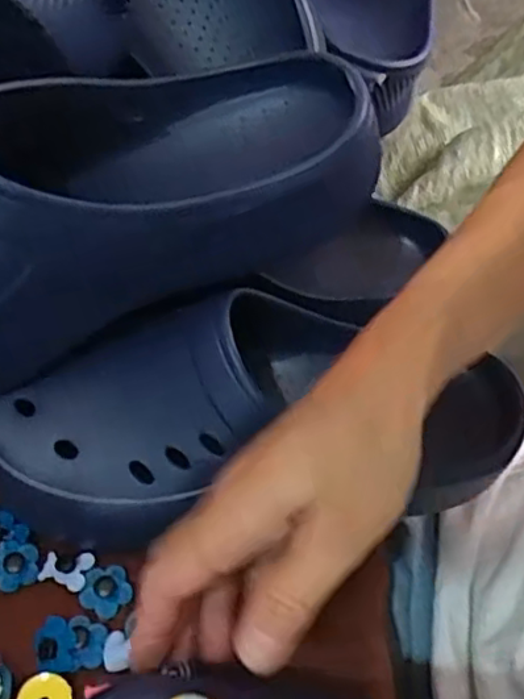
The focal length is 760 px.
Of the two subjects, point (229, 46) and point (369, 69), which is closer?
point (229, 46)

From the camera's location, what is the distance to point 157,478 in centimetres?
34.0

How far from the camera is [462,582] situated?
1.391 ft

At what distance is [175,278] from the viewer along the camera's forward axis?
0.328 meters

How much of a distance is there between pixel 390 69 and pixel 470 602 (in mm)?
307

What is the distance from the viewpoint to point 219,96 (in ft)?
1.174

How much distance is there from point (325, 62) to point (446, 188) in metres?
0.514

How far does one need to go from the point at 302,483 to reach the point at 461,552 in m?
0.217

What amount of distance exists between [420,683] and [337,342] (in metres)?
0.200

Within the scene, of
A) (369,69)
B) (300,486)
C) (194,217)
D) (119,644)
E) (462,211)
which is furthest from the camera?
(462,211)

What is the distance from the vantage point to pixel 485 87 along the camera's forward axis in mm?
918

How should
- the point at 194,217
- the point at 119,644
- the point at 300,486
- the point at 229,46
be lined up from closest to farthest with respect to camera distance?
the point at 300,486 < the point at 194,217 < the point at 119,644 < the point at 229,46

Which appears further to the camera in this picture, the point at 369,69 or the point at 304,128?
the point at 369,69

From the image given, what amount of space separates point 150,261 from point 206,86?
0.321 feet

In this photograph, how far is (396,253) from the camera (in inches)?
17.42

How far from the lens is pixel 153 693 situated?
26.3 cm

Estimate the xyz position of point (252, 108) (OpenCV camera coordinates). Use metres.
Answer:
(-0.005, -0.111, 0.357)

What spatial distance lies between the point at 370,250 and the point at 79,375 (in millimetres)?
186

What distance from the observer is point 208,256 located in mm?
323

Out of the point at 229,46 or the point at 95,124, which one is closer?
the point at 95,124

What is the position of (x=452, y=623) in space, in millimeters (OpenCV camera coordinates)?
(104, 150, 413)

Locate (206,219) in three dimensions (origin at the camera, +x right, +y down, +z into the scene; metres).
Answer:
(-0.023, -0.053, 0.310)

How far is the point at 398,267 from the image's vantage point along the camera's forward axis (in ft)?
1.429
